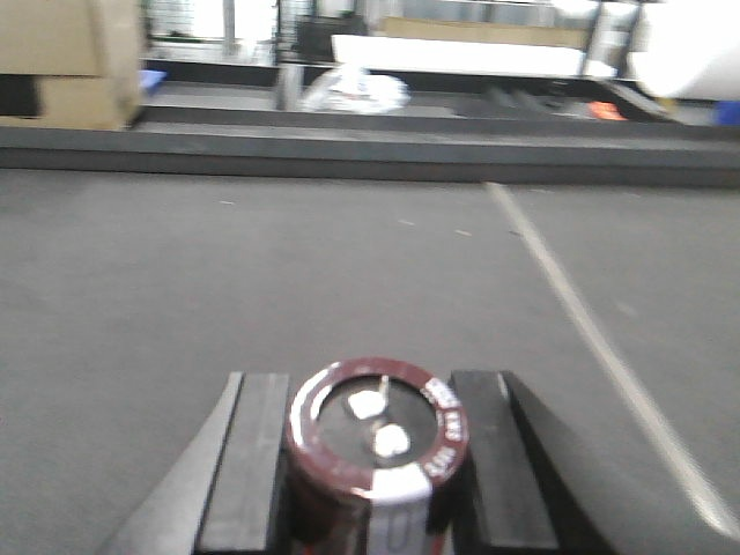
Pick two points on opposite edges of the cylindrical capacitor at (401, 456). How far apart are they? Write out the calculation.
True size ~ 2.8 cm
Endpoints: (290, 456), (465, 456)
Size in pixels = 465 - 290 = 175 px
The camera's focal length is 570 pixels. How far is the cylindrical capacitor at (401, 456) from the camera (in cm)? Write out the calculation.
Distance = focal length * true size / size in pixels = 570 * 2.8 / 175 = 9.1 cm
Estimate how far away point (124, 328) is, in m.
0.675
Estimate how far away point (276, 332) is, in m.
0.684
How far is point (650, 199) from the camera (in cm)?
108.7
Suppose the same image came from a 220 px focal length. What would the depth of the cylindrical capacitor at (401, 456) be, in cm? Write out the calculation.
Distance = focal length * true size / size in pixels = 220 * 2.8 / 175 = 3.5 cm
